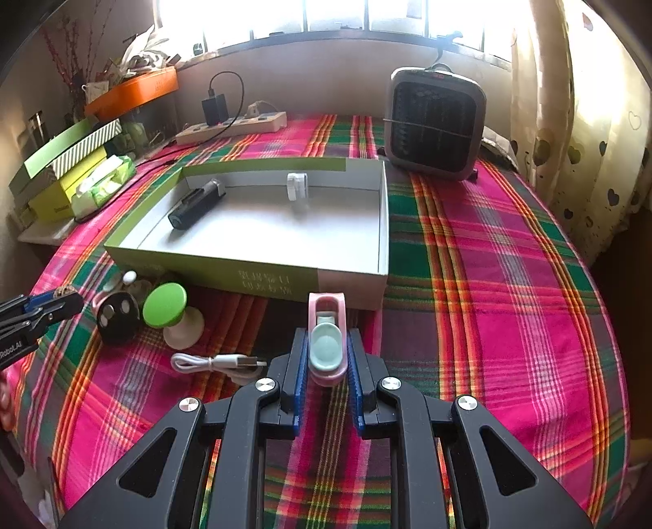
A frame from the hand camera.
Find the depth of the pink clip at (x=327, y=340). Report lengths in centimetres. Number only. 11
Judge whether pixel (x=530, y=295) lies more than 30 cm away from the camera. no
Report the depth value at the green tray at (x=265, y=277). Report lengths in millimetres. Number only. 147
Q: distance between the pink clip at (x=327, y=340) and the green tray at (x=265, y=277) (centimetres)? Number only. 6
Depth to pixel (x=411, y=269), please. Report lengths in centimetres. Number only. 18
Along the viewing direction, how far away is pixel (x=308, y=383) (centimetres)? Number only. 13
